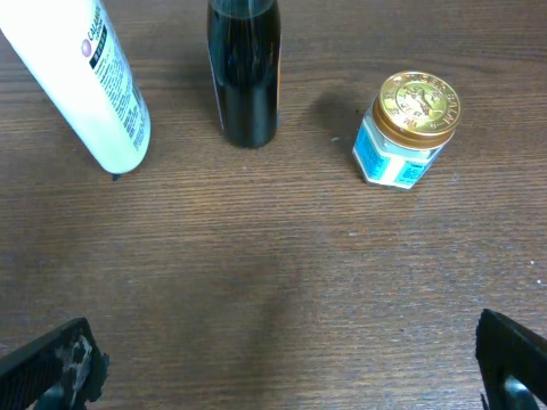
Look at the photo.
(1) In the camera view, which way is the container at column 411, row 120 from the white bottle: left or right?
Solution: right
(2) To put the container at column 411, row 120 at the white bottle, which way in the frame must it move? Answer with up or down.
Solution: up
